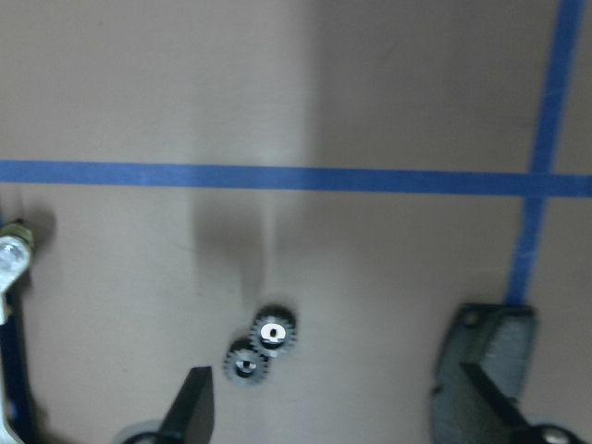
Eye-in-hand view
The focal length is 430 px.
I need the actual distance from point (470, 388) to point (145, 341), not the on-screen one.
About 14.9 cm, straight-line.

I need the actual distance from point (146, 102) to point (134, 343), not the on-screen one.
About 11.5 cm, straight-line.

I need the actual distance from point (30, 195) to point (33, 66), not the on-screen one.
About 5.5 cm, straight-line.

How much distance separates the camera from point (470, 388)?
13.3 cm, roughly.

Distance of point (33, 66) from the lens?
Estimated at 17.6 cm.

In this picture, how far from the camera is point (145, 341)?
It's roughly 20.9 cm from the lens.

Tell which is farther away: point (134, 343) or point (475, 45).
Point (134, 343) is the more distant one.

How far does the camera sit from point (146, 102)?
Close to 17.9 cm.

